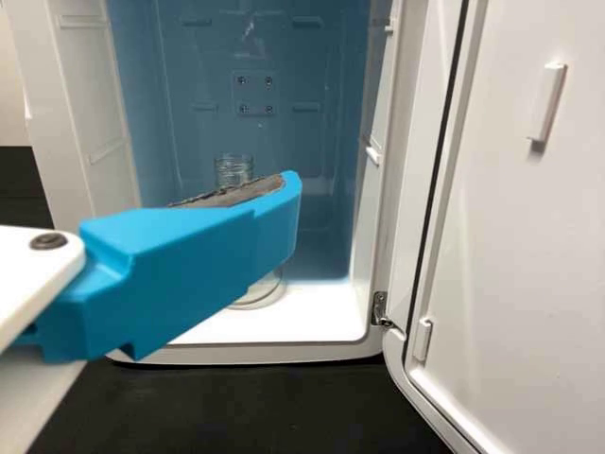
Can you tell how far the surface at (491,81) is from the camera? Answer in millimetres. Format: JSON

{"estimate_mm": 217}

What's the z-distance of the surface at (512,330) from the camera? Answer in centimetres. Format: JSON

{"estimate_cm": 23.4}

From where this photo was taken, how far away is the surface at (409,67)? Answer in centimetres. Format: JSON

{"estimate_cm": 26.1}

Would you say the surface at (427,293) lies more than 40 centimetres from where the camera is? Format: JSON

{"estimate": false}

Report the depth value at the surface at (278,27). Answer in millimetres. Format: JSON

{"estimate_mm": 436}

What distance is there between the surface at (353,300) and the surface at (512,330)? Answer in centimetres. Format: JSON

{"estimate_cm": 18.4}

